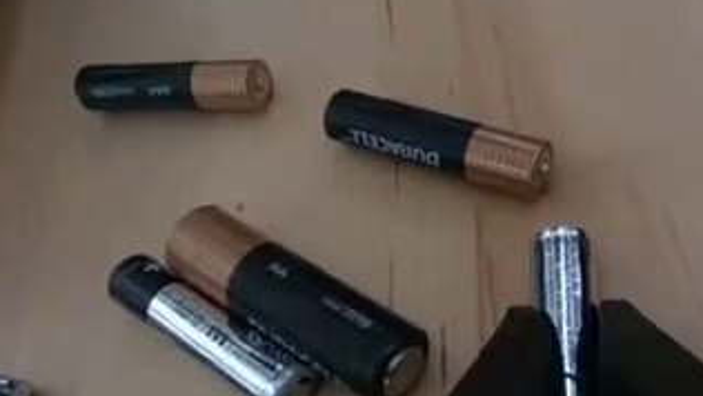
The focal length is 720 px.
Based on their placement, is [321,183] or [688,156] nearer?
[688,156]

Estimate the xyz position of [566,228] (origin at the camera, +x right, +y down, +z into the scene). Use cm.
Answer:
(3.3, 0.5, 10.9)

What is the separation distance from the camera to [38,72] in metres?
0.180

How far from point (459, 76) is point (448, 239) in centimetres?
3.3

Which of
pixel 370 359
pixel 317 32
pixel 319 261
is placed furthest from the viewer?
pixel 317 32

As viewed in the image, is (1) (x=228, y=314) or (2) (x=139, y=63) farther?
(2) (x=139, y=63)

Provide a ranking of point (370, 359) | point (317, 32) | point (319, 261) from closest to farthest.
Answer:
point (370, 359), point (319, 261), point (317, 32)

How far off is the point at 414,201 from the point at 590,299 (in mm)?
37

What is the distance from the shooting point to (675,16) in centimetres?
12.3

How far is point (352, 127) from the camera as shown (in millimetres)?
130

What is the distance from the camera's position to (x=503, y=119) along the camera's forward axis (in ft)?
0.418

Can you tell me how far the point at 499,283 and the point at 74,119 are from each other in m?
0.104

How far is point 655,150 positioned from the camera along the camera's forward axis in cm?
11.3

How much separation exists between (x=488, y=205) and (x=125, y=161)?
7.8cm

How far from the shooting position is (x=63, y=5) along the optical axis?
189 millimetres

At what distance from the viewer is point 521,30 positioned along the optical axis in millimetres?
135

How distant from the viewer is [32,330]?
14.6cm

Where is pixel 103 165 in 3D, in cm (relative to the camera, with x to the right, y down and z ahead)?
(-5.0, -0.6, 15.9)

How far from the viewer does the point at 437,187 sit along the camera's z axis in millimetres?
126

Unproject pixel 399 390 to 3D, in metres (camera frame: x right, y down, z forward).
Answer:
(0.007, 0.029, 0.107)

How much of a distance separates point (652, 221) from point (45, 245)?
0.117m

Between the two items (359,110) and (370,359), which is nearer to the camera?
(370,359)

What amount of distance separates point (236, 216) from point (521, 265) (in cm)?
5.5
